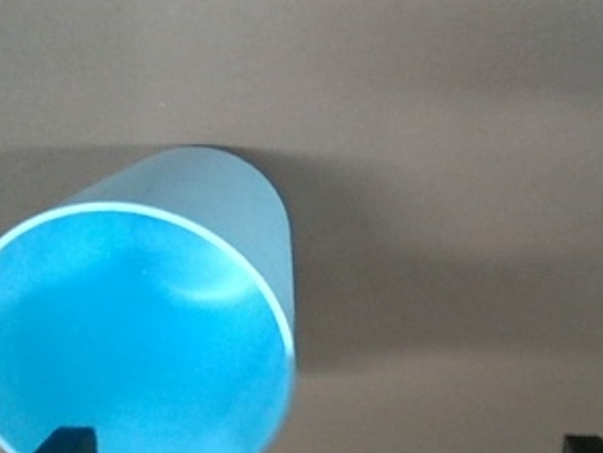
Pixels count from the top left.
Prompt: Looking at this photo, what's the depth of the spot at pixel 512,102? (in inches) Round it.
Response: 9 inches.

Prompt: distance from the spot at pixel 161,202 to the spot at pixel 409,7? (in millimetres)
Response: Straight line: 100 millimetres.

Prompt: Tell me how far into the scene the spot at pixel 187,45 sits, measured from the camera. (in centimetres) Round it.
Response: The spot at pixel 187,45 sits about 24 centimetres away.

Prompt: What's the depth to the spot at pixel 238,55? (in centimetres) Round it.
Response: Looks like 24 centimetres.

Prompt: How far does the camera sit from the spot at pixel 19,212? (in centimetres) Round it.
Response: That's 26 centimetres.

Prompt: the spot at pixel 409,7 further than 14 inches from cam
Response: no

